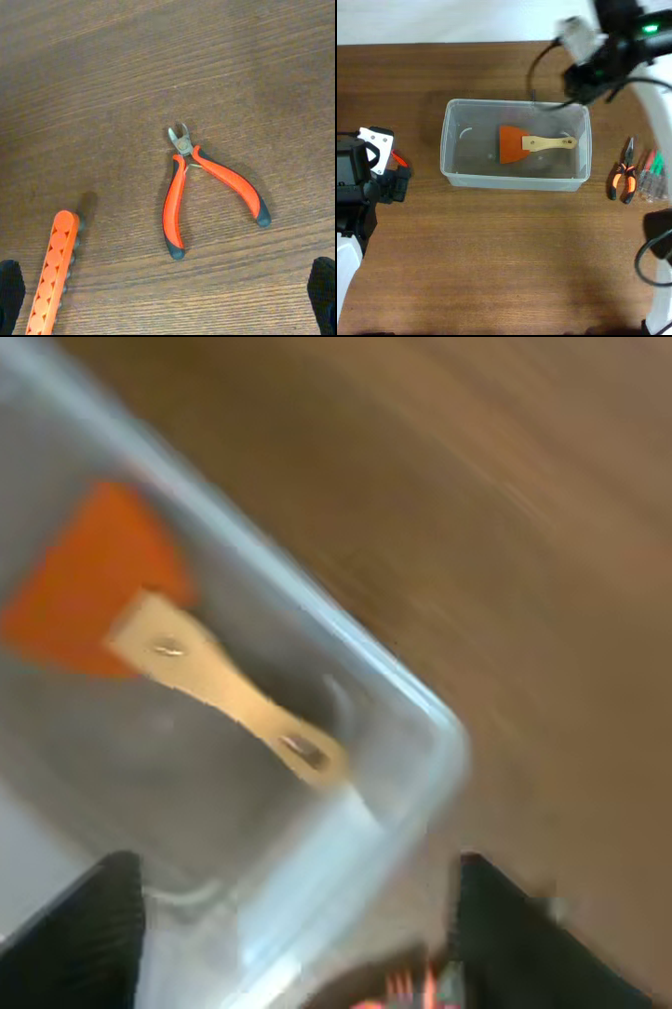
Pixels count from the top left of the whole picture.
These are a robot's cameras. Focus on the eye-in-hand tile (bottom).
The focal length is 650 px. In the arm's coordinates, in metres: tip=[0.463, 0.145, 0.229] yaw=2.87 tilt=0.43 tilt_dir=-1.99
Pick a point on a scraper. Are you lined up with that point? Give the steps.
Scraper: at (94, 591)
Where the gripper would land: (265, 717)
Error right in the image: about -0.086 m
Error up in the image: about 0.062 m
Image right, in the arm's axes = (cos(yaw), sin(yaw)) = (cos(2.87), sin(2.87)) = (-0.963, 0.268)
Image up, in the arm's axes = (-sin(yaw), cos(yaw)) = (-0.268, -0.963)
Move = error right * image right + error up * image up = -0.086 * (-0.963, 0.268) + 0.062 * (-0.268, -0.963) = (0.066, -0.083) m
Goal = tip + move = (0.463, 0.145) + (0.066, -0.083) = (0.529, 0.062) m
Distance to move = sqrt(0.066^2 + (-0.083)^2) = 0.106 m
Lined up (within 0.02 m)? 0.106 >= 0.02, so no
